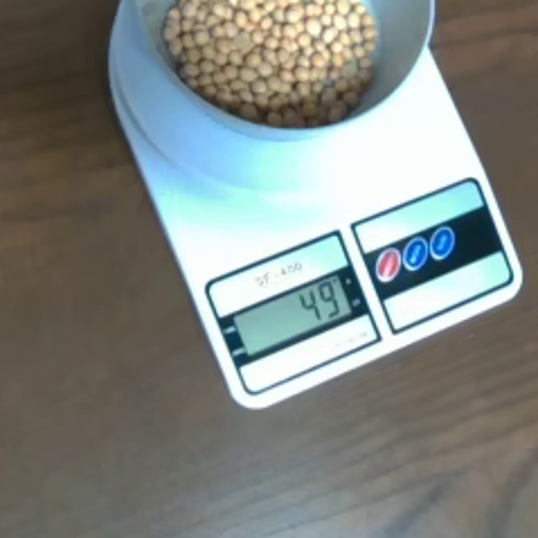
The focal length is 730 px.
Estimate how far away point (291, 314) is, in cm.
33.5
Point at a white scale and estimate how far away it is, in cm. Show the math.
Location: (336, 232)
Endpoints: (159, 212), (448, 97)
Apparent size = √((448 - 159)² + (212 - 97)²) = 311 px
Actual size ≈ 15.0 cm
Depth = focal length · actual size / apparent size = 730 · 15.0 / 311 = 35.2 cm
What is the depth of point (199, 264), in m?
0.327
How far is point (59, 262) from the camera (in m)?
0.340
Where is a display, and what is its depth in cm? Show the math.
Location: (311, 307)
Endpoints: (242, 337), (346, 293)
Apparent size = √((346 - 242)² + (337 - 293)²) = 113 px
Actual size ≈ 5.2 cm
Depth = focal length · actual size / apparent size = 730 · 5.2 / 113 = 33.6 cm
